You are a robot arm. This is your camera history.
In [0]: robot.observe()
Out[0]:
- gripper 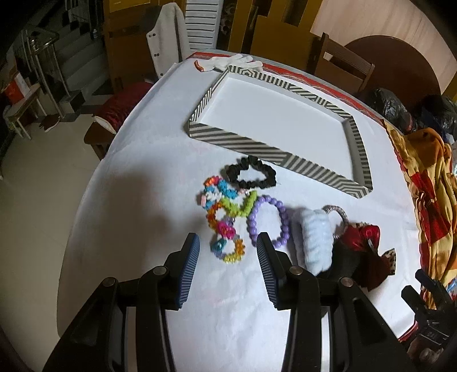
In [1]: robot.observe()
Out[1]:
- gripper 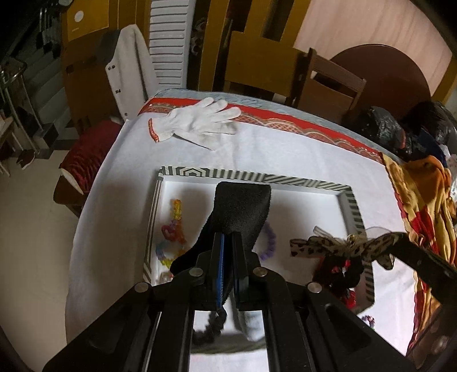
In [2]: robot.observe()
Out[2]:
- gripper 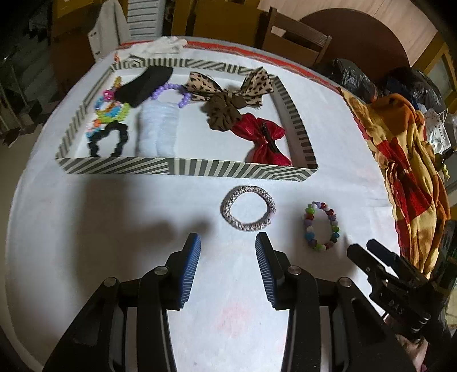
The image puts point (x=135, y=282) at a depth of 7.1 centimetres.
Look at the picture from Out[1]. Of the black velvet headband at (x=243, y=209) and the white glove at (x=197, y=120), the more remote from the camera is the white glove.
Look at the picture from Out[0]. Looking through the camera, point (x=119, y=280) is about 16.1 centimetres away.
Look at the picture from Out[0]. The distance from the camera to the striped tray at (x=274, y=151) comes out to 23.6 centimetres.
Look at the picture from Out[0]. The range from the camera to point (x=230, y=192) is 22.5 centimetres.
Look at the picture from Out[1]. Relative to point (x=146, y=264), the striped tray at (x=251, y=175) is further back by 8.2 centimetres.
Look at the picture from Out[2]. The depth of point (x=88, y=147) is 16.7 centimetres.
